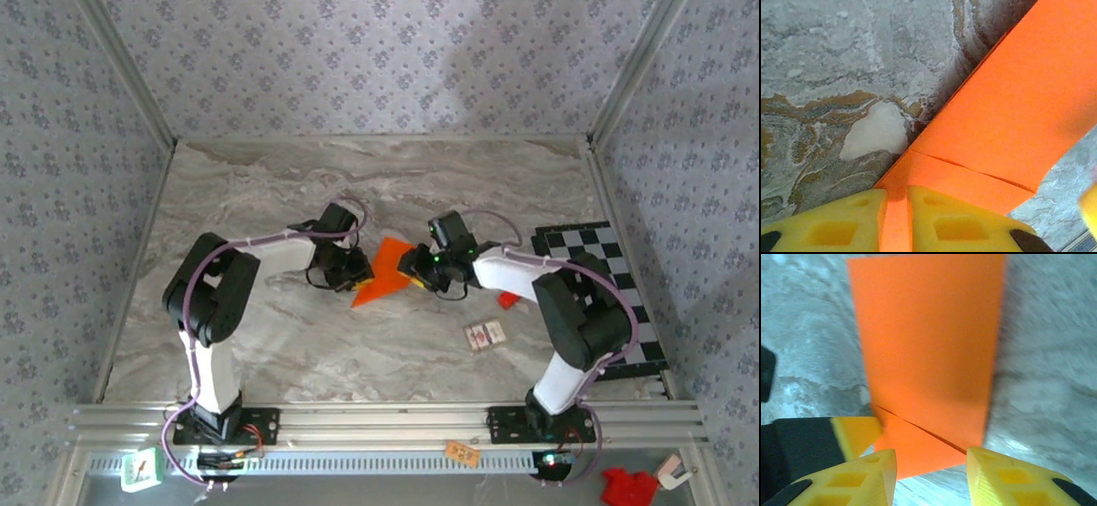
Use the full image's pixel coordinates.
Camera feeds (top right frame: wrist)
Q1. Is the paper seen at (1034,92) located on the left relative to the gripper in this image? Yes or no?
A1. No.

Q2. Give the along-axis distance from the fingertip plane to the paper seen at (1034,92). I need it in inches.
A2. 1 inch.

